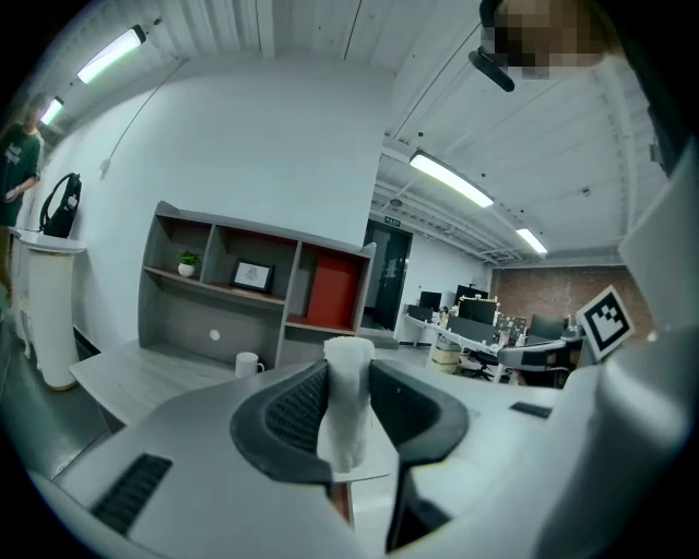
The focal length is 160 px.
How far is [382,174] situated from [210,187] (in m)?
2.319

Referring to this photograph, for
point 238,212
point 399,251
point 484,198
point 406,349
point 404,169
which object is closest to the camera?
point 238,212

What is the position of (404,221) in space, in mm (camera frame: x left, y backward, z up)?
(-1115, -3195, 1178)

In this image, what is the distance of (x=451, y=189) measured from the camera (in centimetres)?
210.8

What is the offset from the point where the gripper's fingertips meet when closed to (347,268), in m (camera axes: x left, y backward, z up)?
(0.017, -0.542, 0.095)

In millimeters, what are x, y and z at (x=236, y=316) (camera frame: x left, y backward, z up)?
(465, -593, -154)

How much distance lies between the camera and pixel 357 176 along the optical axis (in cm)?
71.2

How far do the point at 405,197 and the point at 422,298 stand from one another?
1.957 m

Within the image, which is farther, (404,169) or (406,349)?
(406,349)

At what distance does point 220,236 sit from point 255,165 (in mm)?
372

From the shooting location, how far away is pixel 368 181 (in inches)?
28.60

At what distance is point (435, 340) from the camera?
2.499m

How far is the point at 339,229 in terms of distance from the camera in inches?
27.24

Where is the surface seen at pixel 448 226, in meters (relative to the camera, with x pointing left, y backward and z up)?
(-2.169, -3.259, 1.151)

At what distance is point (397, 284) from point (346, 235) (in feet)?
10.672

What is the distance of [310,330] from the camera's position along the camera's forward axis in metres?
0.659

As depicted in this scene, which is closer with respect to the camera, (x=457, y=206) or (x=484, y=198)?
(x=484, y=198)

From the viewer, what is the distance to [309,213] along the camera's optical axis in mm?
661

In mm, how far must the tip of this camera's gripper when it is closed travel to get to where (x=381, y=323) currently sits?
4052

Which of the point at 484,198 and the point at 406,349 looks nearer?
the point at 484,198

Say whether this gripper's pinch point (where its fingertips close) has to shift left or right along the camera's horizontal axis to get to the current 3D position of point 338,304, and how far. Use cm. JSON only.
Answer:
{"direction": "left", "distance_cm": 5.5}

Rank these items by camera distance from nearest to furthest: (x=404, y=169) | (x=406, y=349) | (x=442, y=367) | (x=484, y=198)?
(x=484, y=198) → (x=404, y=169) → (x=442, y=367) → (x=406, y=349)

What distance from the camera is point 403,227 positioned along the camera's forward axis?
3.695 m

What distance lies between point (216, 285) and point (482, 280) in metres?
5.619

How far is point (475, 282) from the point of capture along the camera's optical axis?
403.0 cm

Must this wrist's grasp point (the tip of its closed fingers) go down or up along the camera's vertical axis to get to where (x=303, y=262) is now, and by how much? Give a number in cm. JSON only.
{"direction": "up", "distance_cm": 11.7}

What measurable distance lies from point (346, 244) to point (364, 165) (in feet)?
1.405
